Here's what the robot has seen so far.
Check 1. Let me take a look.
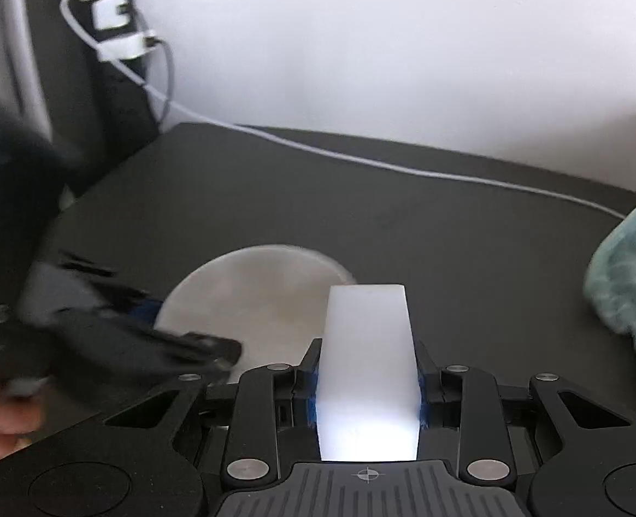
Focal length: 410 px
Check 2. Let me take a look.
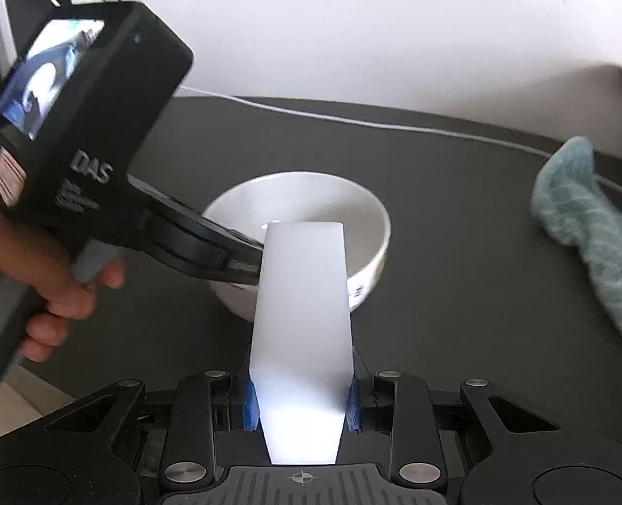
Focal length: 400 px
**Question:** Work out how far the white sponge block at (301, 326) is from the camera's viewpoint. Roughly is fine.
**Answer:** 5in

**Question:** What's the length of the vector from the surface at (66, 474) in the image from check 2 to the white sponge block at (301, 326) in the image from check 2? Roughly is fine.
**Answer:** 3in

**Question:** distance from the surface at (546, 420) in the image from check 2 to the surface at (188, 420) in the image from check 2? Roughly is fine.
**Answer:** 3in

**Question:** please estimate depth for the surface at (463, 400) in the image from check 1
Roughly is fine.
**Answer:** 3in

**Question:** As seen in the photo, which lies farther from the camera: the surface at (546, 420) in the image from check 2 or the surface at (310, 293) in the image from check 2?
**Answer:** the surface at (310, 293) in the image from check 2

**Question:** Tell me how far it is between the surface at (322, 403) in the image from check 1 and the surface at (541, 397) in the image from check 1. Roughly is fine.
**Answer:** 2in

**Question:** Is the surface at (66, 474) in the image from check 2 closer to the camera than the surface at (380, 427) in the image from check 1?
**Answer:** yep

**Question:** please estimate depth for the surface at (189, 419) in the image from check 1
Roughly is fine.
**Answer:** 3in

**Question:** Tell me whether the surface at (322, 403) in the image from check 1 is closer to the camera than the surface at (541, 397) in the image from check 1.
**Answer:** nope

